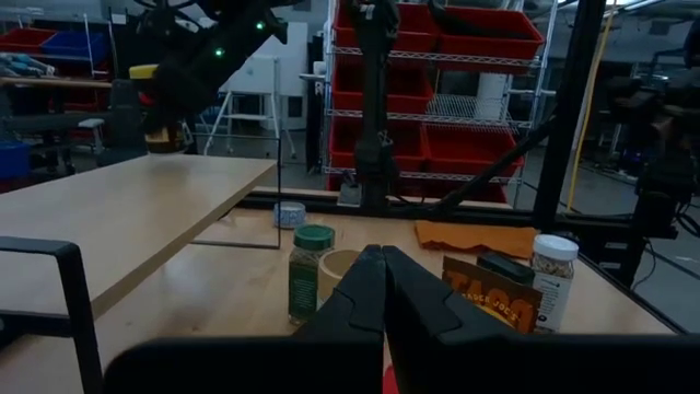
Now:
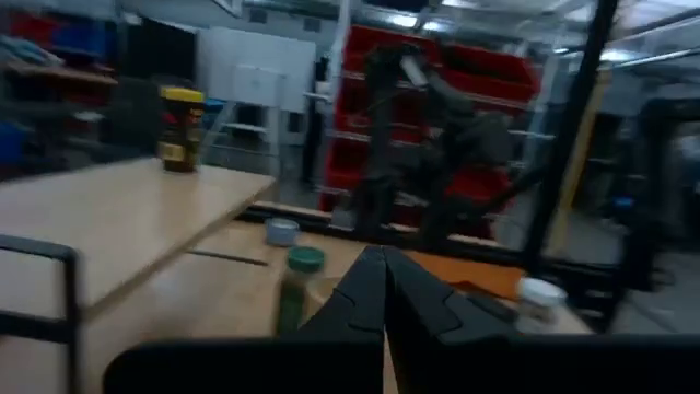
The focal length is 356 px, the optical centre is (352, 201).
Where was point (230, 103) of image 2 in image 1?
[228, 94]
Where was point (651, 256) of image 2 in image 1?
[673, 204]
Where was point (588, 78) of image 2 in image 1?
[592, 26]
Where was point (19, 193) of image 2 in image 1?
[18, 199]
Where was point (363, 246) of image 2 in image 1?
[373, 221]
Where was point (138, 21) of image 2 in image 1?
[124, 20]
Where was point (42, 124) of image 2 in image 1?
[45, 135]
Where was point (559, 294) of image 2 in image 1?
[574, 250]
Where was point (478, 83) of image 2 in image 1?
[476, 44]
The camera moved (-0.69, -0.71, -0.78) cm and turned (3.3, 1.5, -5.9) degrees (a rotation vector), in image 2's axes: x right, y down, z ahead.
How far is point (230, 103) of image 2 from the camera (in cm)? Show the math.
Match in image 1: (228, 94)
Lens distortion: small
Corrected for the turn = (228, 94) rotated by (-3.3, -1.5, 5.9) degrees = (230, 103)
Disparity in x = 230 − 230 = 0 px, too small to triangulate
Estimated depth ≈ 389.4 cm
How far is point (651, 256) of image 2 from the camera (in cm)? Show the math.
Match in image 1: (673, 204)
Lens distortion: small
Corrected for the turn = (673, 204) rotated by (-3.3, -1.5, 5.9) degrees = (655, 256)
Disparity in x = 655 − 651 = 4 px, too small to triangulate
Estimated depth ≈ 74.0 cm
